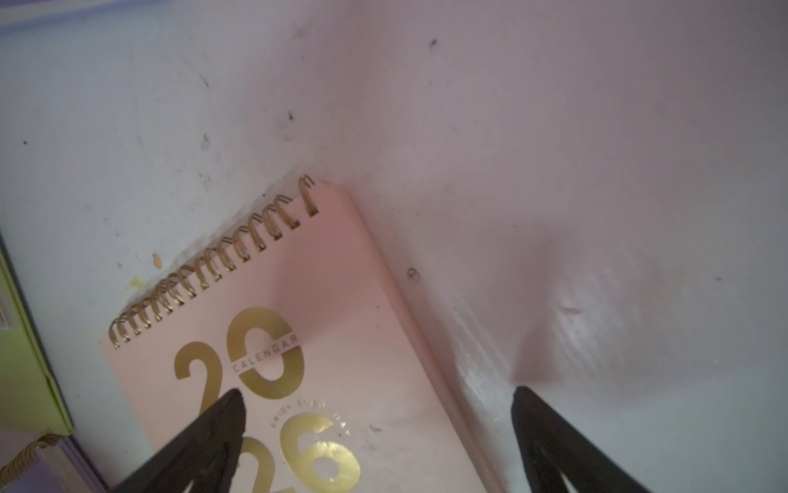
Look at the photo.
- Determine whether the raised spiral binding seen at column 213, row 273 is within 5 inches of the end-effector fingertips.
- Yes.
